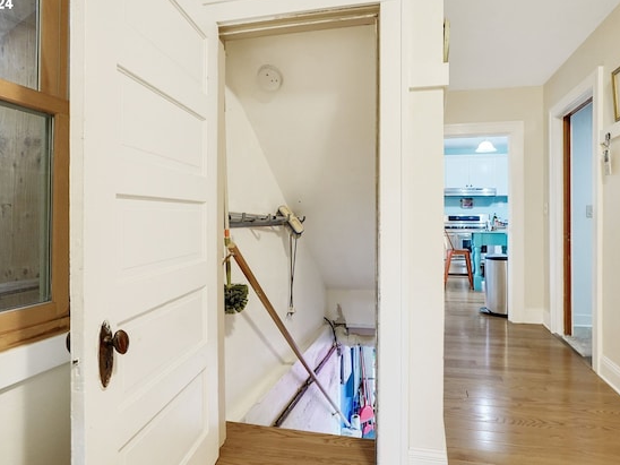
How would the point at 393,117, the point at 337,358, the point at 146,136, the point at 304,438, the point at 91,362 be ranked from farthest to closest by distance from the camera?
1. the point at 337,358
2. the point at 304,438
3. the point at 393,117
4. the point at 146,136
5. the point at 91,362

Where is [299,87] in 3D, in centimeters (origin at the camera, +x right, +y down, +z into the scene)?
(-6, -86, 202)

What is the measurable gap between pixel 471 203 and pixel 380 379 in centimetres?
671

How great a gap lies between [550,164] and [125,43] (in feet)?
11.2

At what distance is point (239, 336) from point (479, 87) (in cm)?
319

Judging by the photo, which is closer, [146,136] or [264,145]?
[146,136]

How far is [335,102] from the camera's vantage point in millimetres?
2049

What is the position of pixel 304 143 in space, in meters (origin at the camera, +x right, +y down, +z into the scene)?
(-0.03, -0.60, 2.30)

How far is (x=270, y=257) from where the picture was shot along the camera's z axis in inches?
102

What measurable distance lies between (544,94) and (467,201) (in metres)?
4.17

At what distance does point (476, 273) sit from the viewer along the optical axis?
206 inches

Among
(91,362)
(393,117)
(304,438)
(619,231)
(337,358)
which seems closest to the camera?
(91,362)

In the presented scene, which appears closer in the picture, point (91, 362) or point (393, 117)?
point (91, 362)

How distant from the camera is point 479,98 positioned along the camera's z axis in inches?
132

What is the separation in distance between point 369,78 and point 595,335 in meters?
2.25

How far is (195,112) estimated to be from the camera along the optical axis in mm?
1268

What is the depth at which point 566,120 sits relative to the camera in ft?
9.63

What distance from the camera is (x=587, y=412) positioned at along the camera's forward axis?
5.77ft

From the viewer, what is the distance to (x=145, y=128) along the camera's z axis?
39.4 inches

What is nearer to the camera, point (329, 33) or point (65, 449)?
point (65, 449)

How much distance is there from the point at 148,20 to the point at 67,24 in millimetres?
291

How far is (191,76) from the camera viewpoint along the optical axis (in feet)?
4.10

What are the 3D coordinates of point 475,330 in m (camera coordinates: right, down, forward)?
(1.56, 0.92, 3.10)
